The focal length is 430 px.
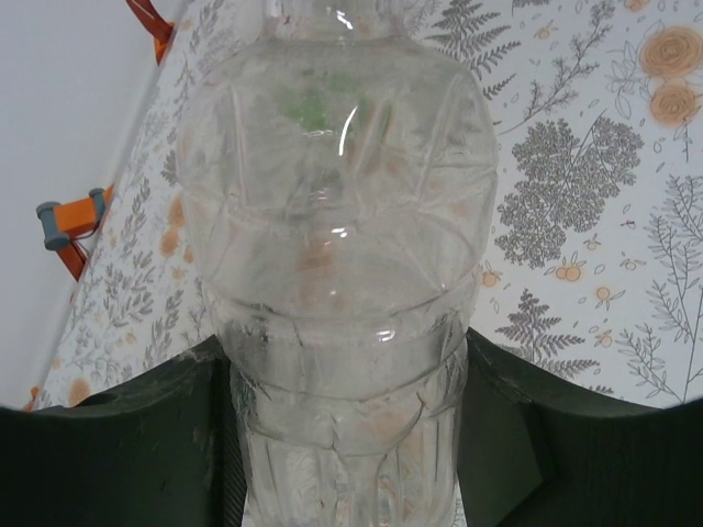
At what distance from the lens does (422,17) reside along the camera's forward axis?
41.2 cm

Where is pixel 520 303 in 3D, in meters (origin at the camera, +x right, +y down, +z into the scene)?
(0.133, 0.030, 0.331)

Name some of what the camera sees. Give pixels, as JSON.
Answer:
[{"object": "clear bottle", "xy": [341, 220]}]

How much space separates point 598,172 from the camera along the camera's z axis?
32.3cm

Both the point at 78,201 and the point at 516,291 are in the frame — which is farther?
the point at 78,201

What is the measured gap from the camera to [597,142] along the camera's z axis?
32.7 cm

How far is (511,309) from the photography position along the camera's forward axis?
33.3 cm

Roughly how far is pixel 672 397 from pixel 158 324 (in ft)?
1.574

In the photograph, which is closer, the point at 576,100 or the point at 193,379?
the point at 193,379

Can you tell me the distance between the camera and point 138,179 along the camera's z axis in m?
0.549

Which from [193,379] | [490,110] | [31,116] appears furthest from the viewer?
[31,116]

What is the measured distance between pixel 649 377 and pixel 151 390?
0.323 metres

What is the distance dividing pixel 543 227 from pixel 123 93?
21.96 inches

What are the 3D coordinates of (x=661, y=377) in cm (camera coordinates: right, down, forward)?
(21.1, 7.6, 28.5)

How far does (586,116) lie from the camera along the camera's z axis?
0.333 meters

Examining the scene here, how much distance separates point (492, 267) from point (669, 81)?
0.184m

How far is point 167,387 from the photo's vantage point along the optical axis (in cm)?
8.1

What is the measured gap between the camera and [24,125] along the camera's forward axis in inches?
19.52
